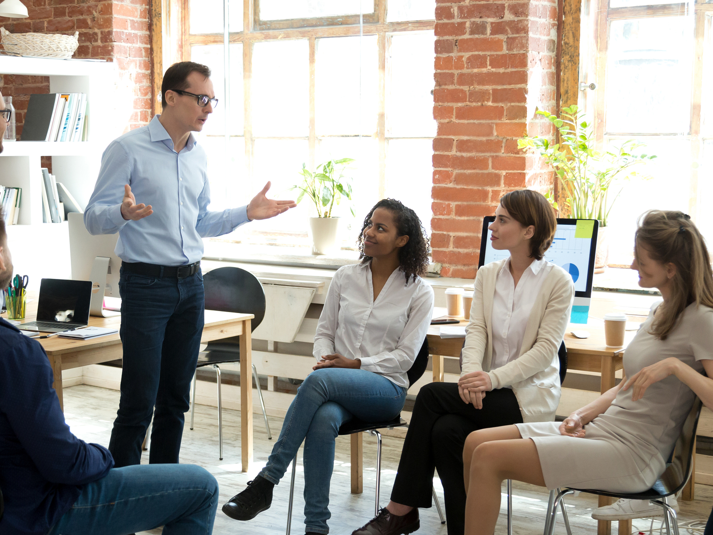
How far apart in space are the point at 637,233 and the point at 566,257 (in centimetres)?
91

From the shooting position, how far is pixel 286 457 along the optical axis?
266 cm

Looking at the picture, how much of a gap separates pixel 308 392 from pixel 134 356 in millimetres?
579

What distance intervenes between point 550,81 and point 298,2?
5.15 feet

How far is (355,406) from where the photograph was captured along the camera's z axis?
2747 mm

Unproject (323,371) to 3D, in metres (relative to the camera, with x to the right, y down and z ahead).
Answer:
(-0.11, 0.35, 2.74)

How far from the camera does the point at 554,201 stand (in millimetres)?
4047

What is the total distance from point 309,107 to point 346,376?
2353mm

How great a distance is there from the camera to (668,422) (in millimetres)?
2230

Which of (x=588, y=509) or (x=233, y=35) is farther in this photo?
(x=233, y=35)

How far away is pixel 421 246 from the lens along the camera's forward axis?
3009 millimetres

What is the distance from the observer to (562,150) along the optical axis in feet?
13.0

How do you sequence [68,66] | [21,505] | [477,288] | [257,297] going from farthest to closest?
[68,66]
[257,297]
[477,288]
[21,505]

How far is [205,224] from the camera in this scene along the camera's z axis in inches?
119

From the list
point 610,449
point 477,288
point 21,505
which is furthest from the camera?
point 477,288

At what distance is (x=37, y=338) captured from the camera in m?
2.89

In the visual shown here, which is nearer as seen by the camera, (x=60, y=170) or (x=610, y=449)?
(x=610, y=449)

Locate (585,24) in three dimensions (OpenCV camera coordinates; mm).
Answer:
(1069, -1137, 3894)

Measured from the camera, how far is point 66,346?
2762 millimetres

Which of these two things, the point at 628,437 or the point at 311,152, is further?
the point at 311,152

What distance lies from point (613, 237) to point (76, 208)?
3026 millimetres

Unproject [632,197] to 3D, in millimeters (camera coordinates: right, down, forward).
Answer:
(1306, -332, 3945)

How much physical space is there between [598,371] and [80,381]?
336 cm
